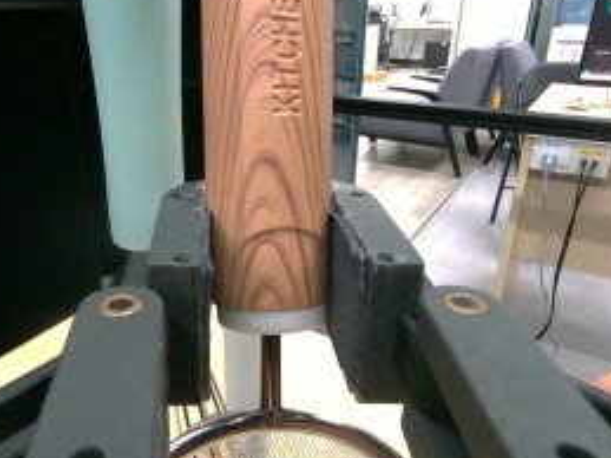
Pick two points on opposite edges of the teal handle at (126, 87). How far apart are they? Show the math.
True size ~ 2.1 cm
Opposite edges: (94, 88), (179, 87)
Size in the image = sqrt((179 - 94)**2 + (88 - 87)**2) = 85 px
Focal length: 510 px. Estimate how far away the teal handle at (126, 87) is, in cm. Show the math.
Distance from the camera = focal length * true size / size in the image = 510 * 2.1 / 85 = 12.6 cm
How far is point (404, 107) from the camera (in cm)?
109.0
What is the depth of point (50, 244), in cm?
134.9
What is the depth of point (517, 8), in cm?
369.0
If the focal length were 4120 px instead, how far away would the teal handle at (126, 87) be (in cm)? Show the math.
Distance from the camera = focal length * true size / size in the image = 4120 * 2.1 / 85 = 101.8 cm
